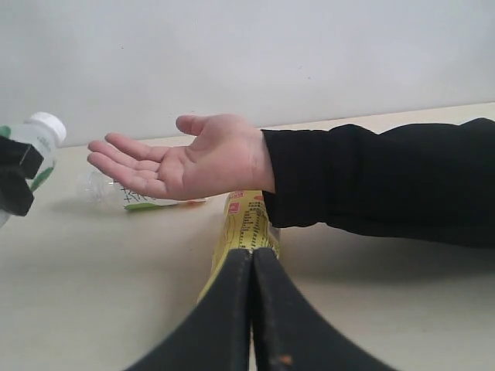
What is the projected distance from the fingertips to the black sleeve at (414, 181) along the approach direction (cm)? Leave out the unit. 15.5
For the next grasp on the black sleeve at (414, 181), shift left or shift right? right
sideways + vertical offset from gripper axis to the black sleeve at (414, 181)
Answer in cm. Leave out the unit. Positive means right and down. 12.2, 3.0
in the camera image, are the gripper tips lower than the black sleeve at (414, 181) yes
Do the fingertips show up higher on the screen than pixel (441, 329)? yes
